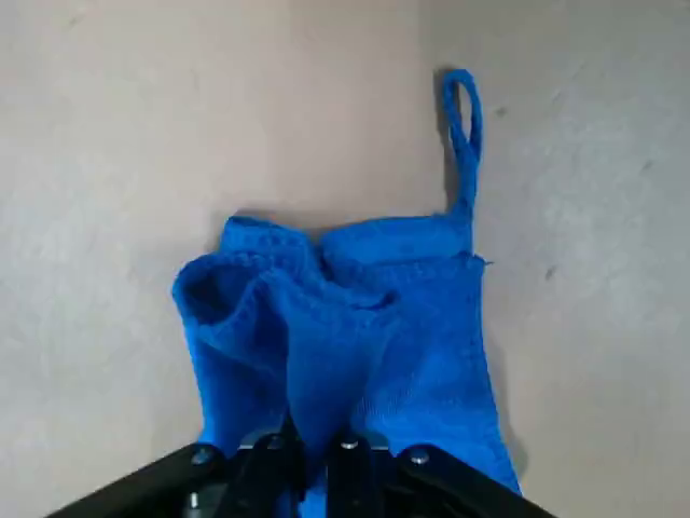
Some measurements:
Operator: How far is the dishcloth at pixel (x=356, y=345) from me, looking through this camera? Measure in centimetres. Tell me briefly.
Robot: Roughly 13.5 centimeters.
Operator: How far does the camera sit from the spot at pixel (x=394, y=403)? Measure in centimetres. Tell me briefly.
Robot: It's roughly 14.2 centimeters from the lens.
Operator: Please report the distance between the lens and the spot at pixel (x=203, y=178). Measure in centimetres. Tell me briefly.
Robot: Around 13.1 centimeters.
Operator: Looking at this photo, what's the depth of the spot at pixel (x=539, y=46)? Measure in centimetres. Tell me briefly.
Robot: 13.1 centimeters from the camera.
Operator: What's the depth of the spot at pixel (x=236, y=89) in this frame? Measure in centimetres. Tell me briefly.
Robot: Its depth is about 12.4 centimeters.
